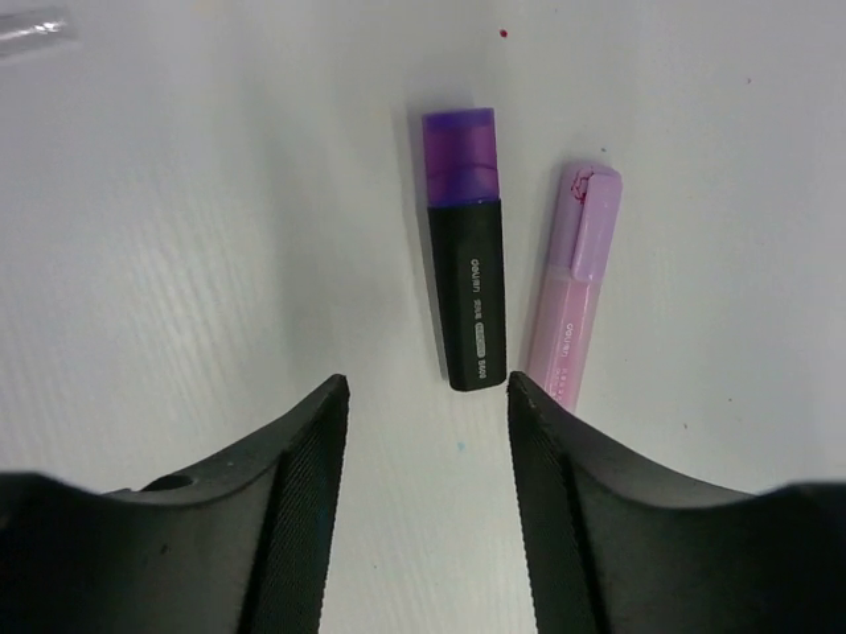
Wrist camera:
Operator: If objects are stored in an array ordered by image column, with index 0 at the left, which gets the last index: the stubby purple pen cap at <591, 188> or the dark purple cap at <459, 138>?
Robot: the stubby purple pen cap
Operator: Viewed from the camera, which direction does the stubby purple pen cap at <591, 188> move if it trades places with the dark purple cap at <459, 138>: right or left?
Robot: left
